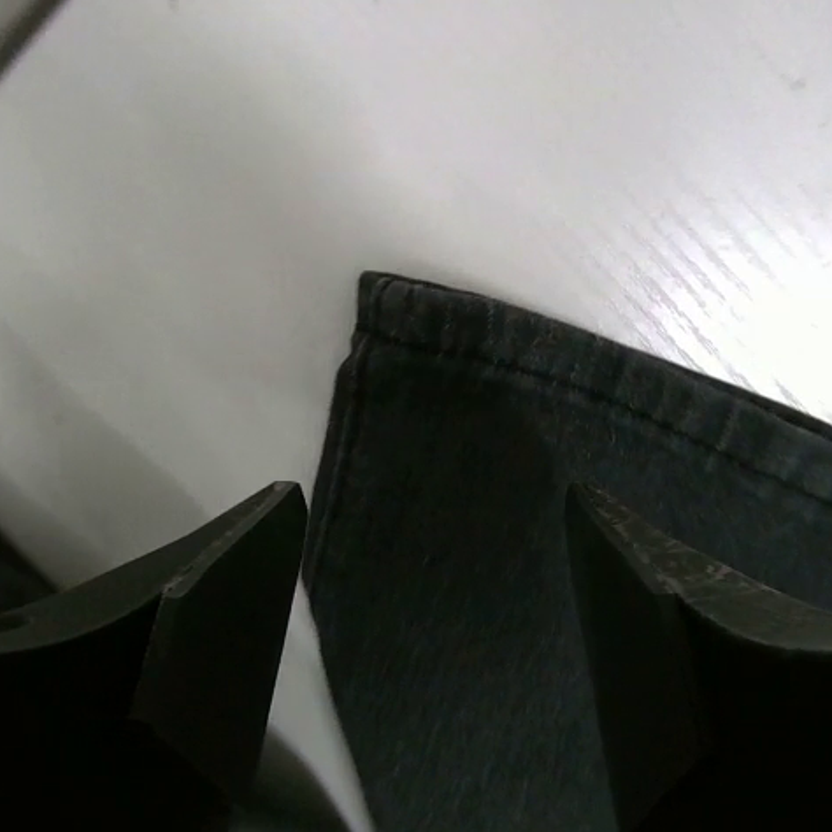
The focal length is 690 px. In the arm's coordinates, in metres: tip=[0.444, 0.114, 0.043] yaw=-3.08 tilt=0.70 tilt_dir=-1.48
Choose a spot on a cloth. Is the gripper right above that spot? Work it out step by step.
Cloth: pixel (474, 406)
Going straight down, the gripper lands at: (436, 469)
Offset right in the picture: about 0.009 m
Offset up in the picture: about 0.015 m
Picture right, in the arm's axes = (cos(yaw), sin(yaw)) = (cos(-3.08), sin(-3.08)) = (-0.998, -0.062)
Picture up, in the arm's axes = (-sin(yaw), cos(yaw)) = (0.062, -0.998)
Move = offset right * picture right + offset up * picture up = 0.009 * (-0.998, -0.062) + 0.015 * (0.062, -0.998) = (-0.008, -0.016) m
Target = tip + move = (0.444, 0.114) + (-0.008, -0.016) = (0.436, 0.098) m
Length of the move = sqrt((-0.008)^2 + (-0.016)^2) = 0.018 m
Lined up (within 0.02 m)? 0.018 < 0.02, so yes
